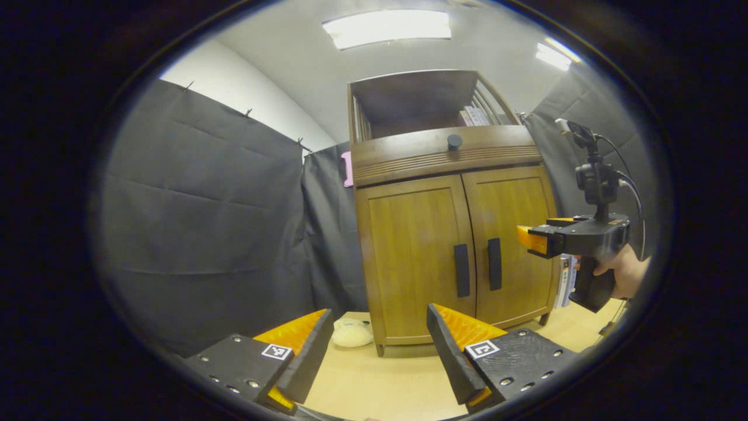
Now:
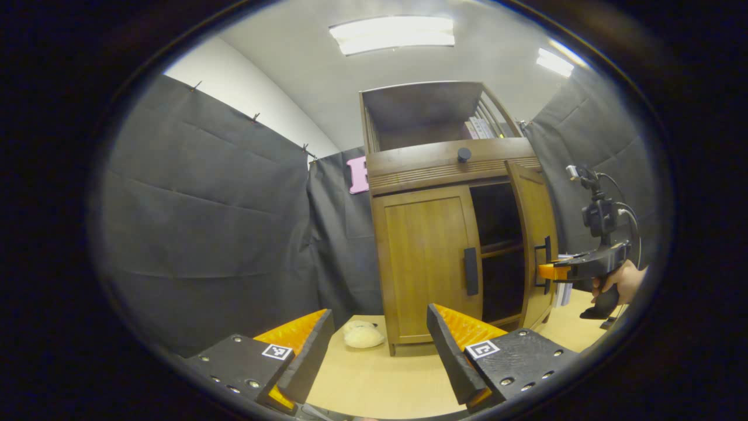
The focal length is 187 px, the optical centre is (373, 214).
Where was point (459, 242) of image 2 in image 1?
[448, 237]
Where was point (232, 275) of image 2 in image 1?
[224, 271]
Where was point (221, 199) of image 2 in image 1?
[213, 195]
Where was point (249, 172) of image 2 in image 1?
[241, 168]
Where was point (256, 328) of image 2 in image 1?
[249, 326]
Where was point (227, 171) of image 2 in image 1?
[219, 166]
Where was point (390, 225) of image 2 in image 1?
[375, 217]
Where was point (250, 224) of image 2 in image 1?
[242, 220]
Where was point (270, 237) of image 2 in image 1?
[263, 233]
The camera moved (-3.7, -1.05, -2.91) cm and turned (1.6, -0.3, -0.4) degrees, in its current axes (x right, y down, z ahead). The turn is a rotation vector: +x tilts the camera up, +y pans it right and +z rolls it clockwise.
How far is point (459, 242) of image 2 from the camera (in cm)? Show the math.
In image 1: (448, 237)
Lens distortion: too large to triangulate
Depth ≈ 43.8 cm
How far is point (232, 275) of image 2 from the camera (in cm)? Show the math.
In image 1: (224, 271)
Lens distortion: too large to triangulate
Depth ≈ 74.3 cm
